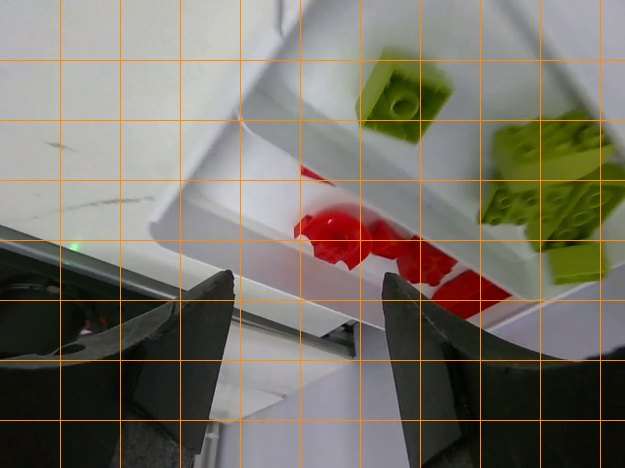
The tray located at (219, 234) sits 24.1 centimeters from the camera.
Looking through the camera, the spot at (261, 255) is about 25.3 centimeters away.
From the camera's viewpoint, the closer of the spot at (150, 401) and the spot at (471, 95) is the spot at (150, 401).
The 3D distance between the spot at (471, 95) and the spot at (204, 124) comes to 14.0 centimeters.
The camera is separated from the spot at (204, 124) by 20.4 centimeters.
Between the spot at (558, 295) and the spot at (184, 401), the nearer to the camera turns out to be the spot at (184, 401).
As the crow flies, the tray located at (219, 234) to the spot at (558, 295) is 24.1 centimeters.
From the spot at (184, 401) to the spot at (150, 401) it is 2.0 centimeters.
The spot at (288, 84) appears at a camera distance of 18.5 centimeters.
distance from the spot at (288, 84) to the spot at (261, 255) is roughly 11.2 centimeters
